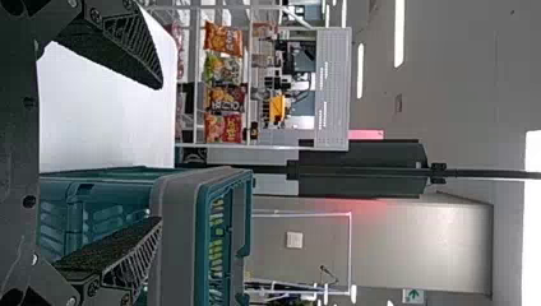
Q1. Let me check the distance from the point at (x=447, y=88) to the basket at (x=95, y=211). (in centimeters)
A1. It's about 336.4 centimeters.

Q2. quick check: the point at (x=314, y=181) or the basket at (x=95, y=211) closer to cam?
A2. Looks like the basket at (x=95, y=211).

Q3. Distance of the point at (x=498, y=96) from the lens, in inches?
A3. 85.5 inches.

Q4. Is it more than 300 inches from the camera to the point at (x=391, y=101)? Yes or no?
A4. no

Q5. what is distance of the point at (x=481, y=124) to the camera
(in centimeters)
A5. Roughly 233.3 centimeters from the viewpoint.

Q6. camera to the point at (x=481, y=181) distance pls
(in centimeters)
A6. Its depth is about 228.9 centimeters.

